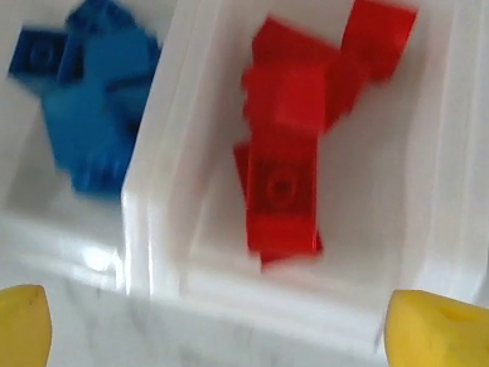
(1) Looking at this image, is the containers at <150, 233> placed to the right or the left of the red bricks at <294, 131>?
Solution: left
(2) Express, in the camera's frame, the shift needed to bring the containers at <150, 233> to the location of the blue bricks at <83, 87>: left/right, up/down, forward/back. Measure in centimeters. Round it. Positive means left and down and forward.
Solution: 4, -6, 3
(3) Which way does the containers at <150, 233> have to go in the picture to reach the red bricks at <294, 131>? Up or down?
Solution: up
